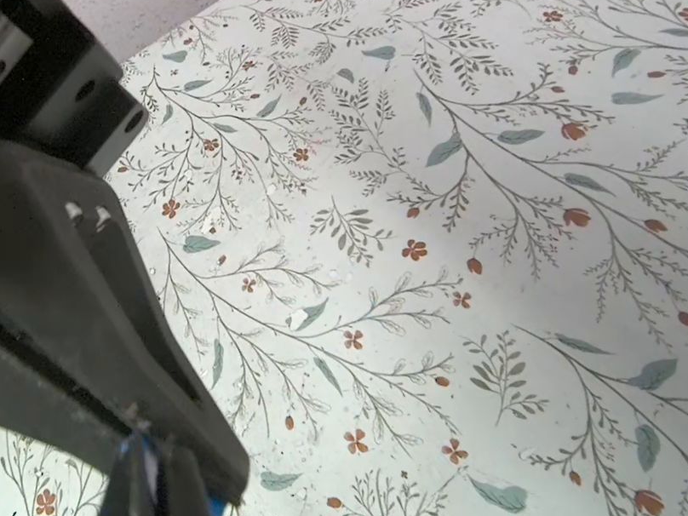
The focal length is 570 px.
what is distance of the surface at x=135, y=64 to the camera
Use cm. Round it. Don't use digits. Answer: sixty-one centimetres
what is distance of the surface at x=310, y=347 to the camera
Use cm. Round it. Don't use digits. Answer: forty-three centimetres
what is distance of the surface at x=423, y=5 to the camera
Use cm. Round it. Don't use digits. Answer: sixty centimetres
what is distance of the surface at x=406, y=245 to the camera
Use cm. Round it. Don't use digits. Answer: forty-six centimetres
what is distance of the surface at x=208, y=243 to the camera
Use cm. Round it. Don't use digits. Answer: forty-eight centimetres
